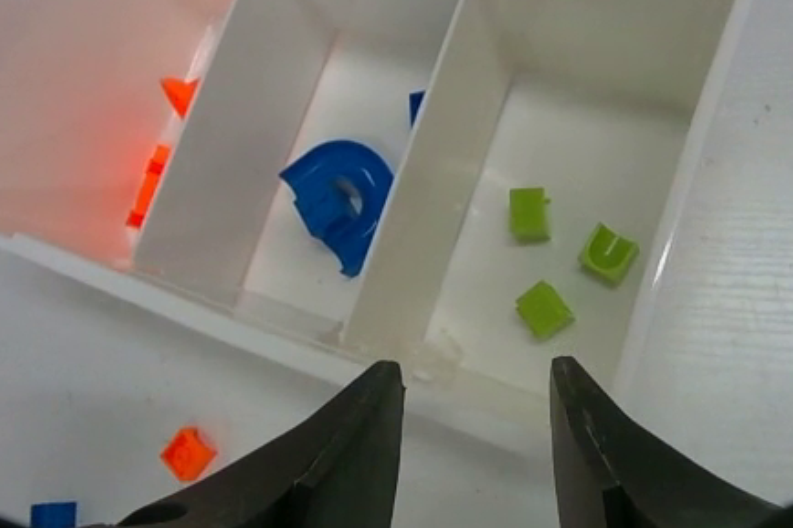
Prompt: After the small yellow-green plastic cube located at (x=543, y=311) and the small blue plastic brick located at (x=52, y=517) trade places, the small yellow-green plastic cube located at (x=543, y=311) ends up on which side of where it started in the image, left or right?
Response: Left.

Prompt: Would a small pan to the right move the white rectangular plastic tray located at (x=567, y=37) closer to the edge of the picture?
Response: No.

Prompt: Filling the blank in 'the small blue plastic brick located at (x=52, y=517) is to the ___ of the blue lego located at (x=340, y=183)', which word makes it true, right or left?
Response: Left.

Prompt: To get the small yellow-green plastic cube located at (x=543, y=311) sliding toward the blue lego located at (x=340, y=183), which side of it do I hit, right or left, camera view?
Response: Right.

